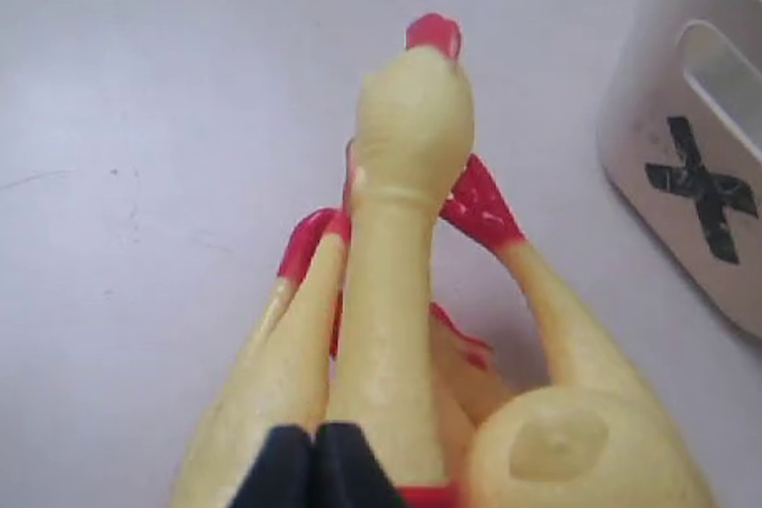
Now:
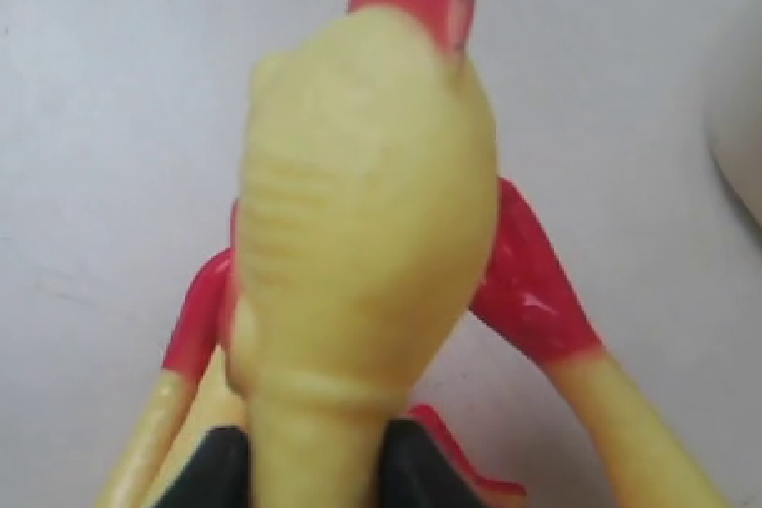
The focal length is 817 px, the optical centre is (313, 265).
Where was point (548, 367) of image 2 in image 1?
[496, 249]
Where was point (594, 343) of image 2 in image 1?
[521, 237]
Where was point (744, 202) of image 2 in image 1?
[620, 188]
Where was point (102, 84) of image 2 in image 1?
[227, 123]
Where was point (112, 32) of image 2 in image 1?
[232, 94]
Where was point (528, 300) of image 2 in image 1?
[485, 215]
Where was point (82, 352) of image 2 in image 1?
[222, 275]
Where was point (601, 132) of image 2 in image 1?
[535, 151]
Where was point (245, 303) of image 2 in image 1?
[358, 166]
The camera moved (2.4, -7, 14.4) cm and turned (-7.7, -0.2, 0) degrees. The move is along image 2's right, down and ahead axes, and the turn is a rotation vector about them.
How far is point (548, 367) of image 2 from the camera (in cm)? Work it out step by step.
In image 1: (496, 249)
Lens distortion: small
Without the rotation = (496, 249) rotated by (7.7, 0.2, 0) degrees = (501, 138)
Shift in y = 138 − 367 = -229 px
Pixels from centre = 138 − 265 = -127 px
Depth = (focal length × move down − pixels from centre × move ahead) / shift = (817 × (-7) − (-127) × 14.4) / (-229) = (-5719 − (-1828.8)) / (-229) = -3890.2 / (-229) = 17.0 cm
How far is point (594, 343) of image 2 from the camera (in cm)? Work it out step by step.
In image 1: (521, 237)
Lens distortion: small
Without the rotation = (521, 237) rotated by (7.7, 0.2, 0) degrees = (527, 126)
Shift in y = 126 − 343 = -217 px
Pixels from centre = 126 − 265 = -139 px
Depth = (focal length × move down − pixels from centre × move ahead) / shift = (817 × (-7) − (-139) × 14.4) / (-217) = (-5719 − (-2001.6)) / (-217) = -3717.4 / (-217) = 17.1 cm
